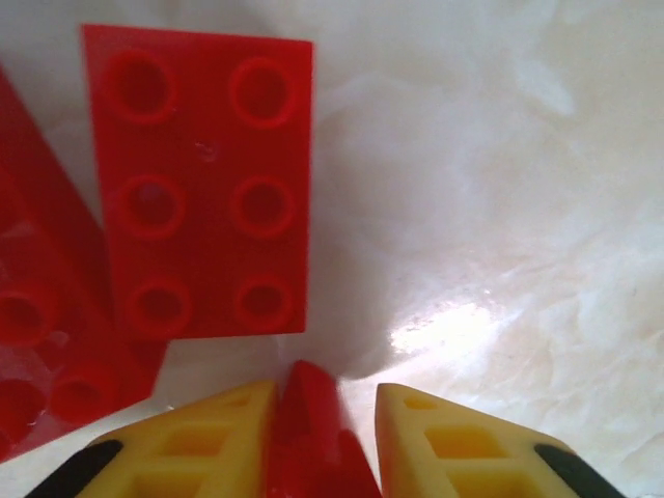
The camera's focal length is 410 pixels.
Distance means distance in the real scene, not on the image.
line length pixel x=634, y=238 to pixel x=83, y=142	5.1 in
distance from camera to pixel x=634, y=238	4.1 in
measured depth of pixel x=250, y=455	2.5 in
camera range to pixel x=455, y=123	3.4 in
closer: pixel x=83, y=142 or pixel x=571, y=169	pixel x=83, y=142
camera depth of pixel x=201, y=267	2.5 in
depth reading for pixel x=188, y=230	2.5 in
